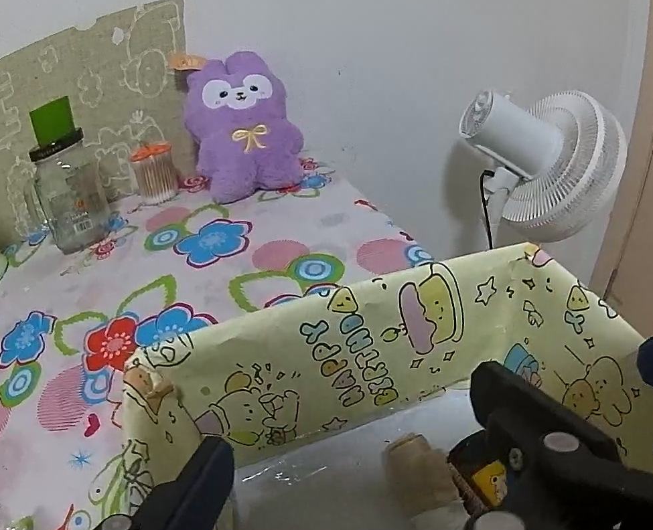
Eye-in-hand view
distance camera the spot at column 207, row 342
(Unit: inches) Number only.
5.9

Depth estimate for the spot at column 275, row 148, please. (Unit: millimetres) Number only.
495

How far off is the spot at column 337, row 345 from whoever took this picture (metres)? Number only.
0.172

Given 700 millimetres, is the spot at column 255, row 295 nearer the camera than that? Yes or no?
Yes

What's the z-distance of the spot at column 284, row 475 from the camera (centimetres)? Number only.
18.7

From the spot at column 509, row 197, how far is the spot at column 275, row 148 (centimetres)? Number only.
41.2

